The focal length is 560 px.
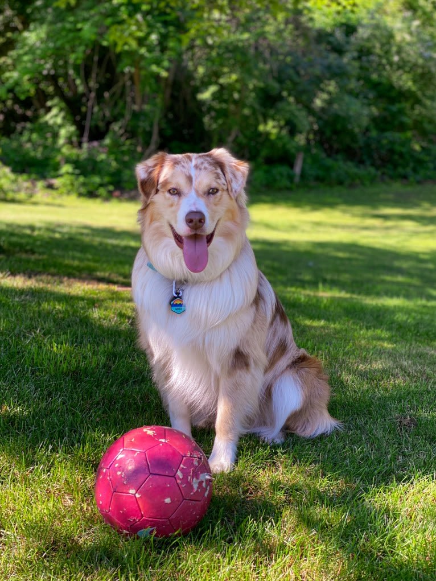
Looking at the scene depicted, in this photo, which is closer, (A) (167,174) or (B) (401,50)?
(A) (167,174)

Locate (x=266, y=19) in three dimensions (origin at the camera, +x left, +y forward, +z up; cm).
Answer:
(-178, 2073, 1005)

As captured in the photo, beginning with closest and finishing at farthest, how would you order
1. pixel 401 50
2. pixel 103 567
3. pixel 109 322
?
1. pixel 103 567
2. pixel 109 322
3. pixel 401 50

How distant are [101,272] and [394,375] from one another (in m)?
4.48

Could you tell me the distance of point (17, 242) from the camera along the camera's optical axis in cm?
899

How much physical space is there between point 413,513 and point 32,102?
941 inches

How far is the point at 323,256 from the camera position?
13047mm

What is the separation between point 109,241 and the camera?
37.6 ft

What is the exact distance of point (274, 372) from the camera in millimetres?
3660

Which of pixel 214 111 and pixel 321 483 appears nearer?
pixel 321 483

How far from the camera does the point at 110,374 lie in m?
4.04

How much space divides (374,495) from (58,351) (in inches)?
93.2

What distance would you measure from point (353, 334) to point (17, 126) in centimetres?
2109

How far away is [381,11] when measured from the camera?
2927 cm

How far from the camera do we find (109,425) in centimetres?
338

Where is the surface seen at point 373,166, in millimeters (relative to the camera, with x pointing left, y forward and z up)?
(-8126, 29250, 6477)

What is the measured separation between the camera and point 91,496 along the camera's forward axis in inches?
108

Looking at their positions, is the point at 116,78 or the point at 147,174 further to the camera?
the point at 116,78

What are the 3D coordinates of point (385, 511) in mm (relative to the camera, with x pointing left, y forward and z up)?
(-825, 2768, -1094)

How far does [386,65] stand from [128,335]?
91.2 feet

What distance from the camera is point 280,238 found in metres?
15.6

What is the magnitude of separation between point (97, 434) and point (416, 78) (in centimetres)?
2977

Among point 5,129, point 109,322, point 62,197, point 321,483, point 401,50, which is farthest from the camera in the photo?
point 401,50
